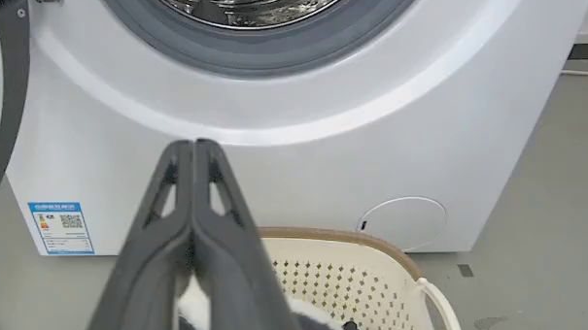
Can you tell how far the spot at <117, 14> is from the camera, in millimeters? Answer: 425 millimeters
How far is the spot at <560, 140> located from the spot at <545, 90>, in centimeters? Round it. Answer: 50 centimeters
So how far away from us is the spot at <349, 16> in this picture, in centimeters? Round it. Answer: 47 centimeters
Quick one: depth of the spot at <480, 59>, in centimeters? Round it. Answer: 49 centimeters
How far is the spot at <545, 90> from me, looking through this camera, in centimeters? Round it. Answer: 53 centimeters
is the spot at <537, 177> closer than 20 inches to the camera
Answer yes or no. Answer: no
